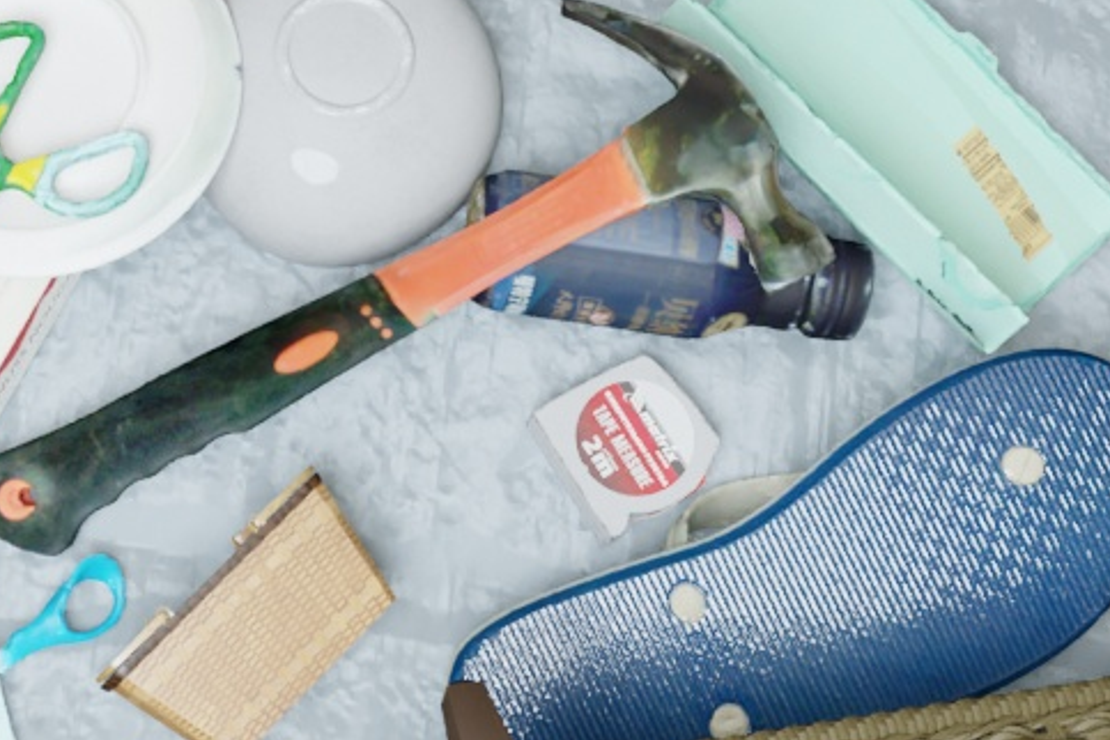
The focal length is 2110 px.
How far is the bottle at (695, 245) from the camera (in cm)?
83.8
